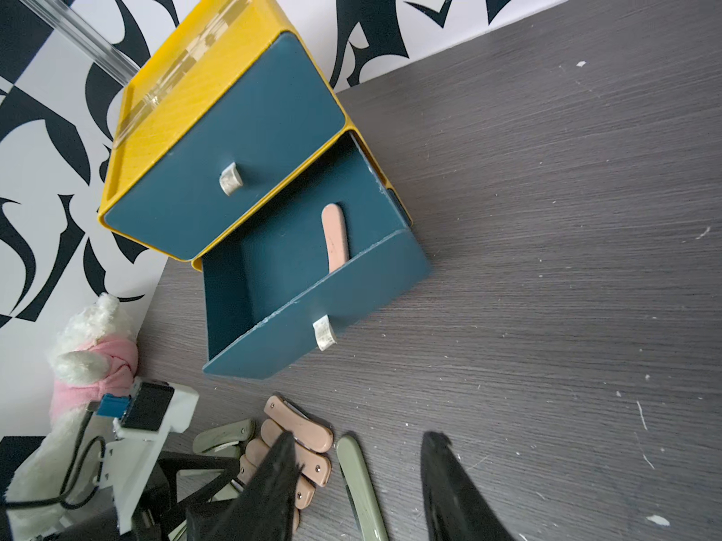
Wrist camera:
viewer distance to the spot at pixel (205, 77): 21.7 cm
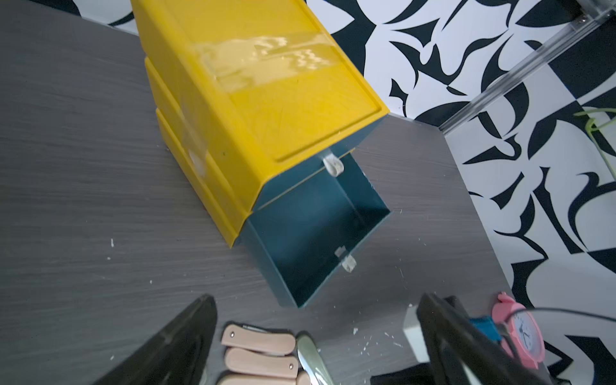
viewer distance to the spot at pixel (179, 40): 16.8 cm
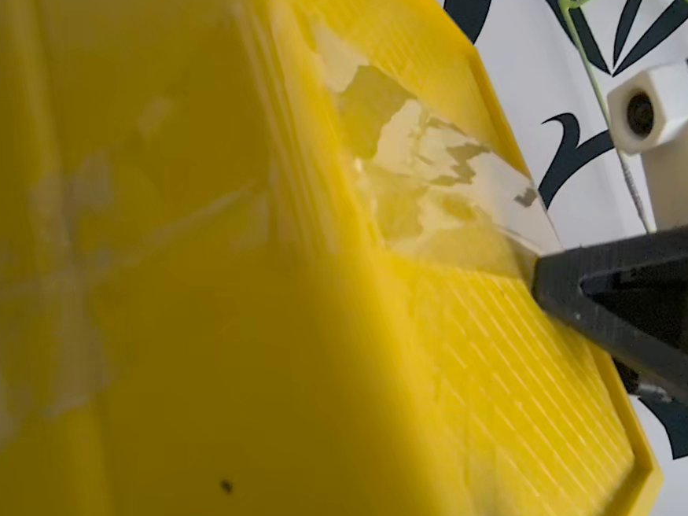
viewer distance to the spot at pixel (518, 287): 16.6 cm
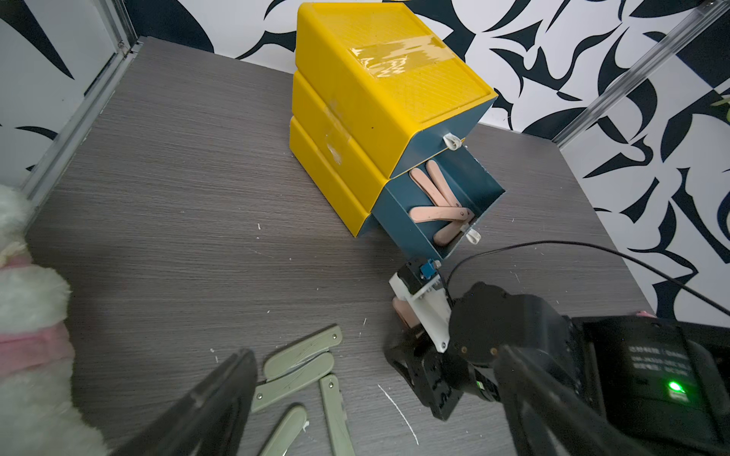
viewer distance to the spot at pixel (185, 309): 30.8 cm
